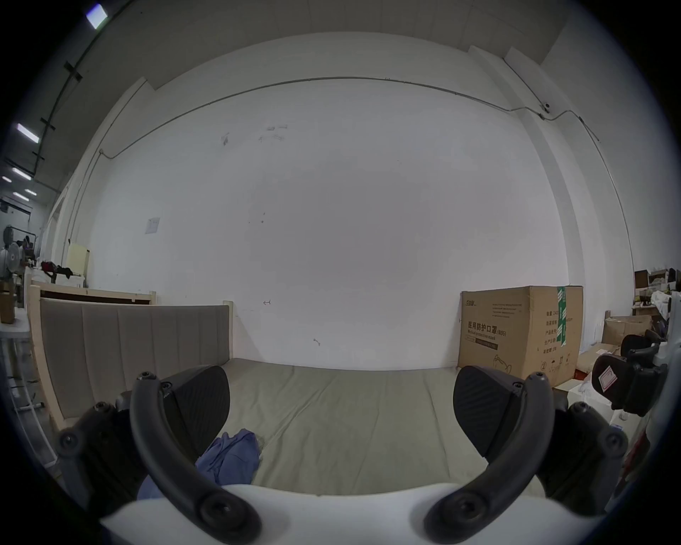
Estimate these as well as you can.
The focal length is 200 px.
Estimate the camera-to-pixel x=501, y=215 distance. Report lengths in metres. 1.22 meters.
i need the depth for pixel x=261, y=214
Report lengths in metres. 1.31 meters.
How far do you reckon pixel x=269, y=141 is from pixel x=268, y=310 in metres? 1.37 meters.
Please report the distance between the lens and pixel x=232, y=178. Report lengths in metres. 1.37 meters.
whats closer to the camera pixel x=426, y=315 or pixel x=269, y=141 Pixel x=426, y=315.
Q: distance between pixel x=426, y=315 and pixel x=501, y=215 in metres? 1.02 meters.
